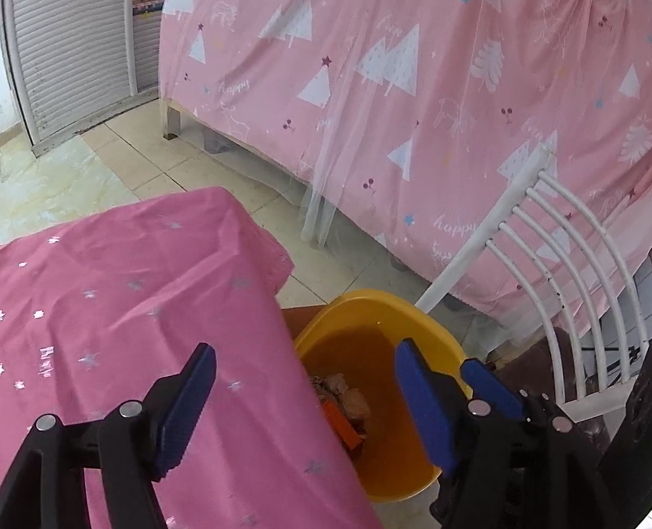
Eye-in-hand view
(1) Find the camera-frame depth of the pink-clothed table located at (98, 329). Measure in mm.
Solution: Roughly 164 millimetres.
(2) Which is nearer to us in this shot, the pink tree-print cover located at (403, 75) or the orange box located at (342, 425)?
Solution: The orange box.
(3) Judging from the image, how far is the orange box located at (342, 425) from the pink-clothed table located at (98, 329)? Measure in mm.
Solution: Roughly 391 millimetres.
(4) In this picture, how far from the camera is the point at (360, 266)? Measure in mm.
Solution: Roughly 1245 millimetres.
